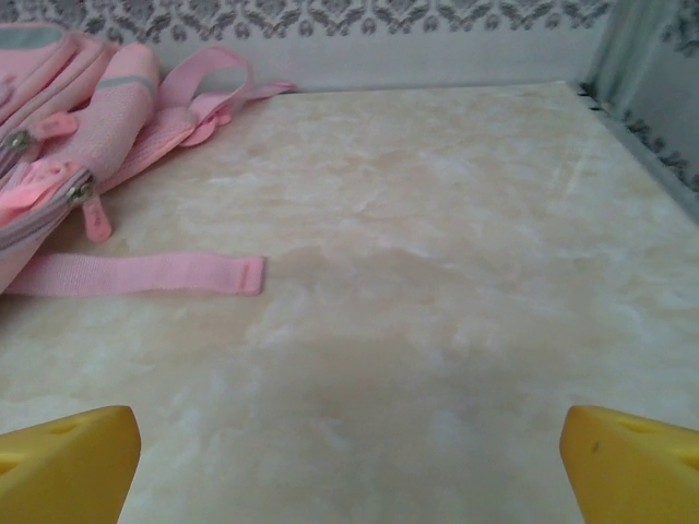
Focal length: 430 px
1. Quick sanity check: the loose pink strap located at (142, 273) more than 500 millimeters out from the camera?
no
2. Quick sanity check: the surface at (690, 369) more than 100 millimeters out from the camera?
yes
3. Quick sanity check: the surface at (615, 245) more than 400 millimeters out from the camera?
no
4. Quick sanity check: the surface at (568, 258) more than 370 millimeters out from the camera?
no
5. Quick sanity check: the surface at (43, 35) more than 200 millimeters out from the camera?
yes
